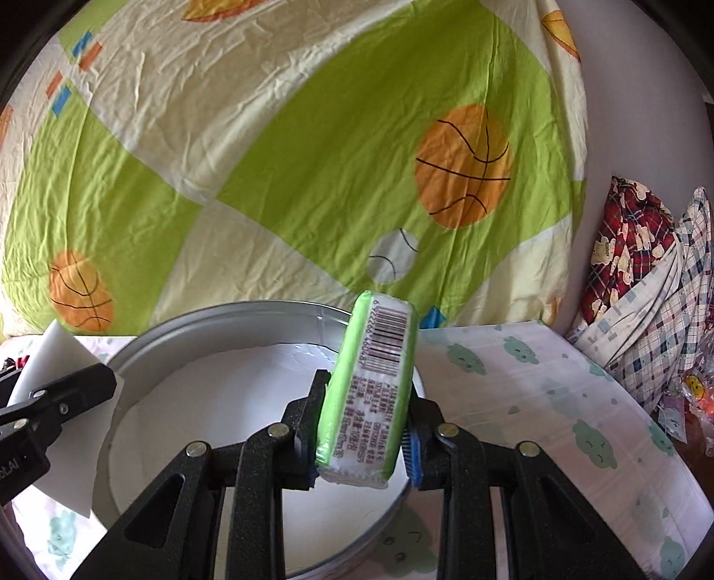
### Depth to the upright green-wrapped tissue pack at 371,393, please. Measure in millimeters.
about 84 millimeters

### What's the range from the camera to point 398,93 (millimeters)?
about 238 millimeters

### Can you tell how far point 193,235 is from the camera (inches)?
about 10.5 inches

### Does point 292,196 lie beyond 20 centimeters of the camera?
yes

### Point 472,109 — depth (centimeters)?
about 24.9 centimeters

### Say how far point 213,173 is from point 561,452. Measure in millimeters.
about 438 millimeters

